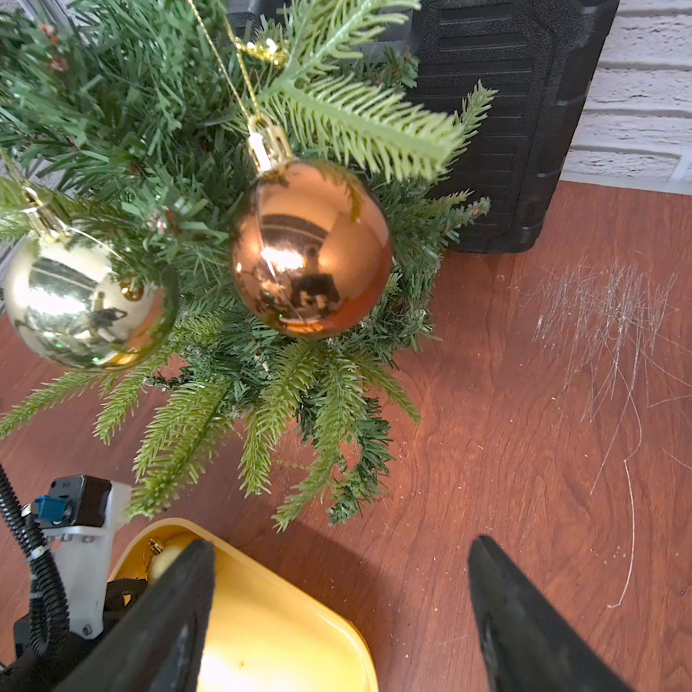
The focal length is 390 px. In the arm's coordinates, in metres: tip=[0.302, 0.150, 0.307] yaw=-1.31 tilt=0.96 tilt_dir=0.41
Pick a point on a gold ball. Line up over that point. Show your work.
Gold ball: pixel (312, 241)
Spot straight below the gripper: (410, 561)
Error right in the image ≈ -0.002 m
Error up in the image ≈ 0.069 m
Image right, in the arm's axes = (cos(yaw), sin(yaw)) = (cos(-1.31), sin(-1.31)) = (0.258, -0.966)
Image up, in the arm's axes = (-sin(yaw), cos(yaw)) = (0.966, 0.258)
Move = error right × image right + error up × image up = -0.002 × (0.258, -0.966) + 0.069 × (0.966, 0.258) = (0.066, 0.020) m
New position = tip + move = (0.302, 0.150) + (0.066, 0.020) = (0.368, 0.170) m
Length of the move = √(0.066² + 0.020²) = 0.069 m
Lined up before moving (within 0.02 m)? 0.069 ≥ 0.02, so no
